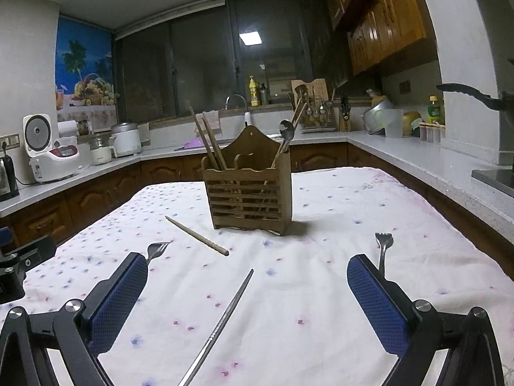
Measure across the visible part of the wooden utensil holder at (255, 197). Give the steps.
Physical size ≈ 19.0 cm
Edge pixels: (244, 128), (249, 229)
Apparent size = √((249 - 244)² + (229 - 128)²) = 101 px
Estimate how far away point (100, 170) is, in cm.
124.7
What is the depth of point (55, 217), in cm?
90.0
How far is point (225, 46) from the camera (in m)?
2.01
